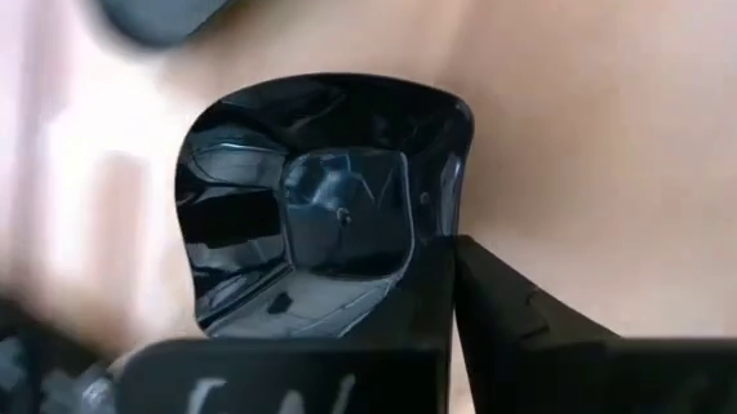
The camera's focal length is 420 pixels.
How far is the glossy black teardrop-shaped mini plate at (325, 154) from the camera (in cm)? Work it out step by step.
Actual span: about 8.4 cm
Edges: (178, 205), (457, 205)
Span in pixels = 457 - 178 = 279 px
Depth = focal length * actual span / span in pixels = 420 * 8.4 / 279 = 12.6 cm
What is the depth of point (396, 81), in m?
0.11
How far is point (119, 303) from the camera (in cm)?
18.2
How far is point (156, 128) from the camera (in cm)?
15.0
